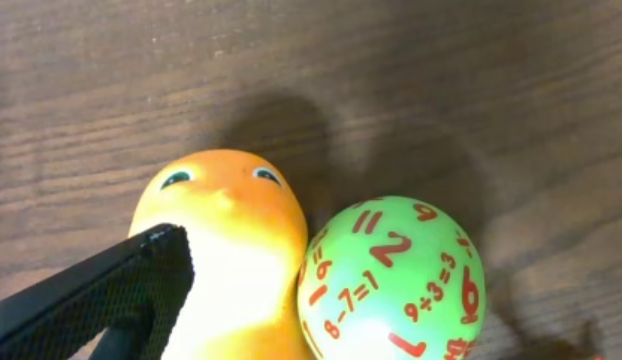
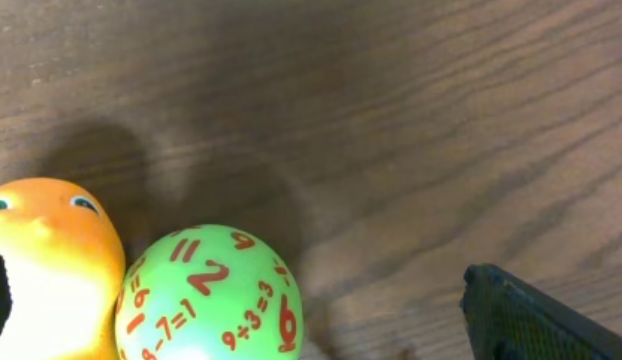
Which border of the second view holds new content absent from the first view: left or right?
Right

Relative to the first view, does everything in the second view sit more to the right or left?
Left

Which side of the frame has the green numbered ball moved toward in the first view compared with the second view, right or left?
Right

